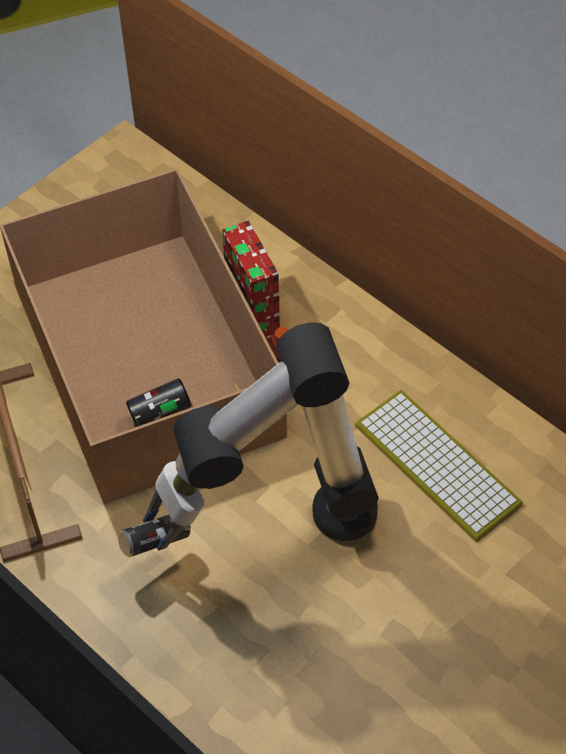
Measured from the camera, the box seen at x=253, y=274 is 3.01 m away.
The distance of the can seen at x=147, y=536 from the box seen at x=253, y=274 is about 0.60 m.
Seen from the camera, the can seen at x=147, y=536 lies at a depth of 2.75 m.
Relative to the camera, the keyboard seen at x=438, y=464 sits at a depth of 2.98 m.
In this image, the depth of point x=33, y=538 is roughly 2.90 m.
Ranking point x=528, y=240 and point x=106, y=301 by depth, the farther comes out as point x=106, y=301.
